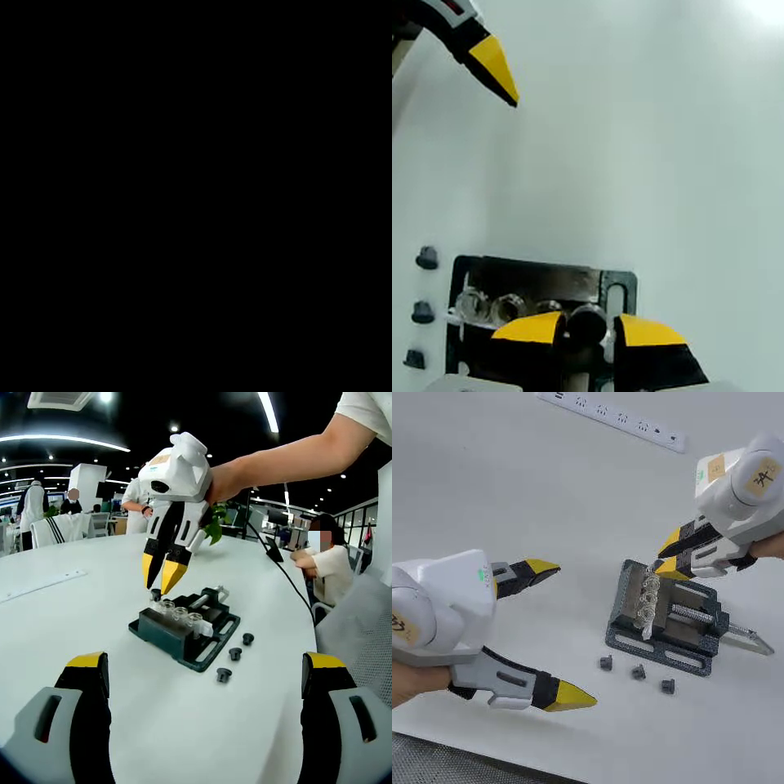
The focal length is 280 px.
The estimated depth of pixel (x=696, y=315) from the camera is 19.0 cm.
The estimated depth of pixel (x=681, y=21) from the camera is 30.9 cm.
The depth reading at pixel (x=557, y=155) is 23.2 cm.
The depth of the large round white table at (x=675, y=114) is 25.1 cm.
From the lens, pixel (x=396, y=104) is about 24.9 cm away.
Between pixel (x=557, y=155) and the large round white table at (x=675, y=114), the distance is 12.0 cm.
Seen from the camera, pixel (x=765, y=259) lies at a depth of 20.6 cm.
